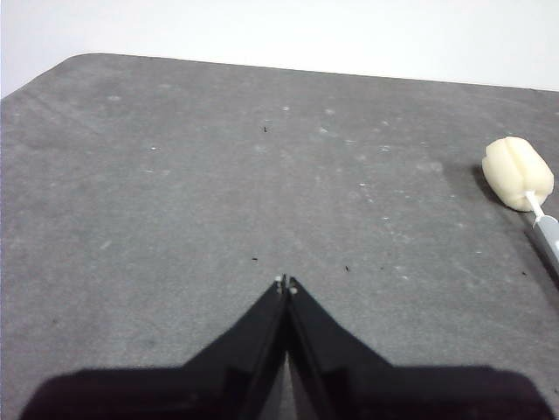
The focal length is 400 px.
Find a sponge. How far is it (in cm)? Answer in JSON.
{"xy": [515, 171], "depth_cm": 38.5}
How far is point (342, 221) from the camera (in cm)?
36.0
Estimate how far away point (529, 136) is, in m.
0.563
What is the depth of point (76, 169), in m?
0.390
